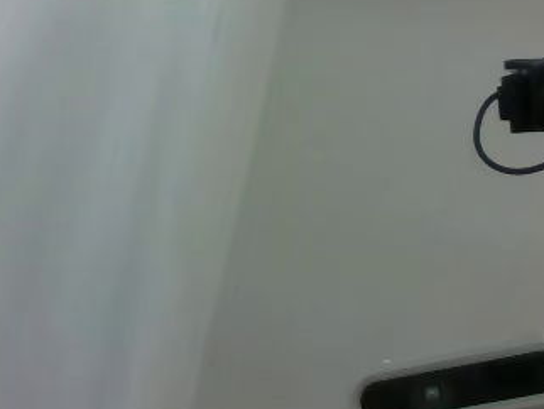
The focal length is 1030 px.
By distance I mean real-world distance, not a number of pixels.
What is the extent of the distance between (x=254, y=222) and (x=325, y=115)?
0.212 meters

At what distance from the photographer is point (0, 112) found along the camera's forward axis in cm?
80.9

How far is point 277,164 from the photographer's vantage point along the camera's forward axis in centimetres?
166.0

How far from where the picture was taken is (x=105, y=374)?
45.29 inches

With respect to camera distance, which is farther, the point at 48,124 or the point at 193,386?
the point at 193,386

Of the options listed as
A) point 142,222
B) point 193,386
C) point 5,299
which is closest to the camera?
point 5,299

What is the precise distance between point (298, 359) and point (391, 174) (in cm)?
32.8

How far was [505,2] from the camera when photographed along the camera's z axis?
5.658 ft

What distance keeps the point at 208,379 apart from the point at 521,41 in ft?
2.433

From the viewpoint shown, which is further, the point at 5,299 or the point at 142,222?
the point at 142,222

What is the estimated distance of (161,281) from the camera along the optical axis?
129.9 cm

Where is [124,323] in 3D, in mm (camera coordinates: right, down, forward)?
(-171, 139, 1186)

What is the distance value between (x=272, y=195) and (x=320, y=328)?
224mm

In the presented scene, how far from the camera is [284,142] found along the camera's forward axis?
166.9cm

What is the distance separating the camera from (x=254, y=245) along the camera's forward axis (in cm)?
162.7

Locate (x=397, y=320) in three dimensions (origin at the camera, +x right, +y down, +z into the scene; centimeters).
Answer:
(19.1, 17.7, 159.8)

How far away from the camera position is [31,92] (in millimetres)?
854

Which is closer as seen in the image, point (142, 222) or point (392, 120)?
point (142, 222)

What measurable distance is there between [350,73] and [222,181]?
0.328m

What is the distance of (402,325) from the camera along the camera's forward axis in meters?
1.596

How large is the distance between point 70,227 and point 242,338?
65.5 centimetres

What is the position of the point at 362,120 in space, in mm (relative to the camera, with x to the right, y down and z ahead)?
(146, -136, 1677)

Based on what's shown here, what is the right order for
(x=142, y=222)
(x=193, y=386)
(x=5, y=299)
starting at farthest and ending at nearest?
(x=193, y=386)
(x=142, y=222)
(x=5, y=299)
